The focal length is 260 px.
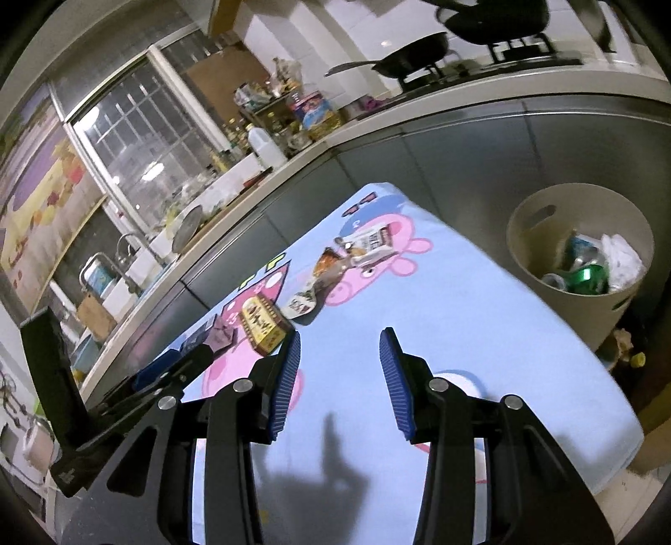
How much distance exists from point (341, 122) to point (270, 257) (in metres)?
0.759

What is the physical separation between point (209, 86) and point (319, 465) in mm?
1803

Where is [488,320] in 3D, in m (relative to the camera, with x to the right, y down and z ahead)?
(0.132, 0.040, 0.197)

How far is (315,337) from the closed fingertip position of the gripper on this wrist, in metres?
0.190

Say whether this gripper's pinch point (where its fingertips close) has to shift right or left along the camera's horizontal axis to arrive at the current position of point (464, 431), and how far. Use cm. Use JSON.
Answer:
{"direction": "right", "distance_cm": 3.4}

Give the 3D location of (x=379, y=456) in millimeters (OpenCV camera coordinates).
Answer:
(34, 148, 171)

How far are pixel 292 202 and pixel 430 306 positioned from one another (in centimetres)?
80.1

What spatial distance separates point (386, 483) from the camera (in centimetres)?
15.1

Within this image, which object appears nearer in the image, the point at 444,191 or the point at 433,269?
the point at 433,269

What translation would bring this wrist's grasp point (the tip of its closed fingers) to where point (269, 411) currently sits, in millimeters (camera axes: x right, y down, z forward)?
(-23, 7, -57)

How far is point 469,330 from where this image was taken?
0.204m

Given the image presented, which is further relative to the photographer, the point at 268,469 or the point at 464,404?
the point at 268,469

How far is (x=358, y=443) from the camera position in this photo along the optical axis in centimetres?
18.9

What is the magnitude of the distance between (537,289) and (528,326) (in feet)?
0.239

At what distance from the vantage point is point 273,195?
0.900 m

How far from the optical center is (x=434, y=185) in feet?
2.284

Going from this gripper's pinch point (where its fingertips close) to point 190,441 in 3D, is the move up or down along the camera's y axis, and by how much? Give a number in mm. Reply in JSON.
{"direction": "down", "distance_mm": 17}

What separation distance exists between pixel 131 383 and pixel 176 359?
0.058 meters

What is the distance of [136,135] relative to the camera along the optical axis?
110.7 centimetres

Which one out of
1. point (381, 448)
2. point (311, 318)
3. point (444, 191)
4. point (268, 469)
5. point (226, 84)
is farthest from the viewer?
point (226, 84)

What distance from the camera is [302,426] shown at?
0.754 ft

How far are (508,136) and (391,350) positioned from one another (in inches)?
21.57

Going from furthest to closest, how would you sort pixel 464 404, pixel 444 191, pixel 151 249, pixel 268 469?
pixel 151 249 → pixel 444 191 → pixel 268 469 → pixel 464 404

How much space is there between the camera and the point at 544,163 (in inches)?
14.28

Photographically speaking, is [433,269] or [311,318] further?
[311,318]

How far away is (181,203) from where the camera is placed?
3.932 feet

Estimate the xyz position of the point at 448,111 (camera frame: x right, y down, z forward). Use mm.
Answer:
(255, -375, 469)
